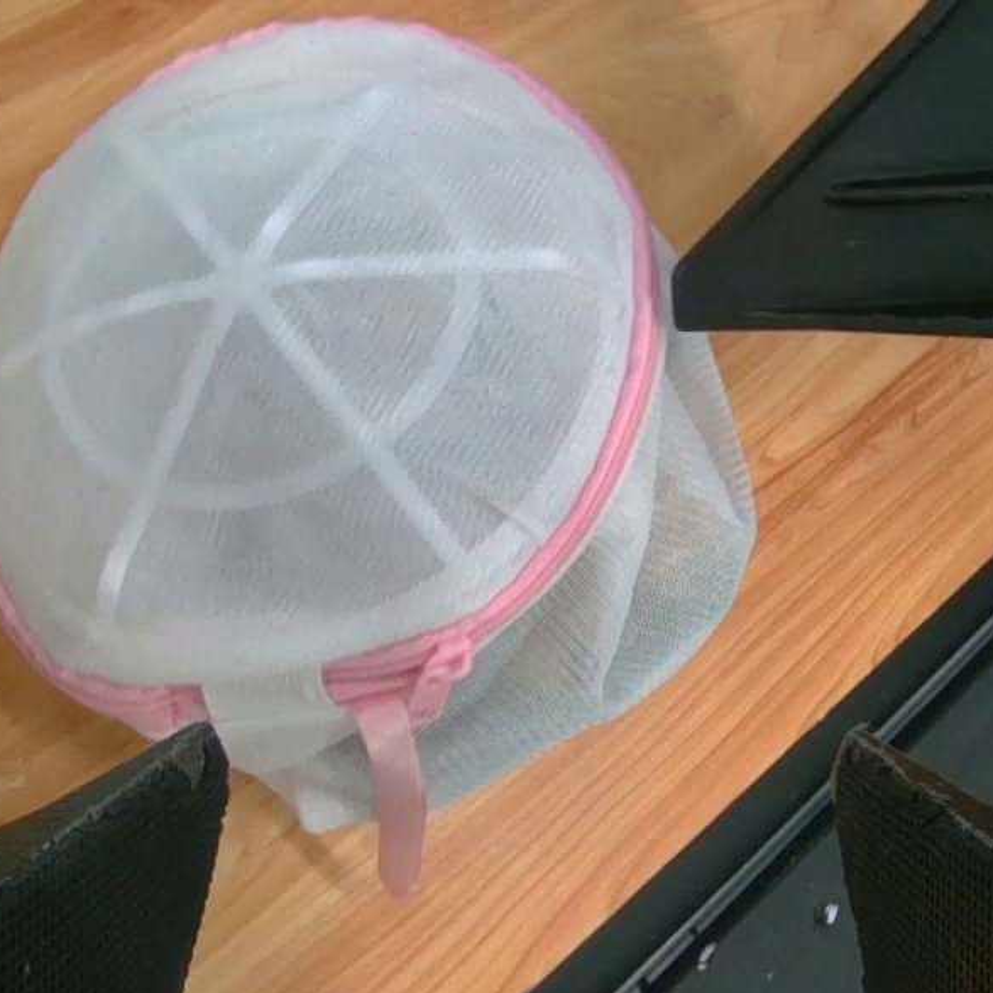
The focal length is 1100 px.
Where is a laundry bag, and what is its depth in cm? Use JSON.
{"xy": [354, 476], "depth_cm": 20.1}
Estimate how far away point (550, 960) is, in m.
0.300
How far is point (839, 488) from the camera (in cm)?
34.8
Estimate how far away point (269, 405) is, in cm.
20.2
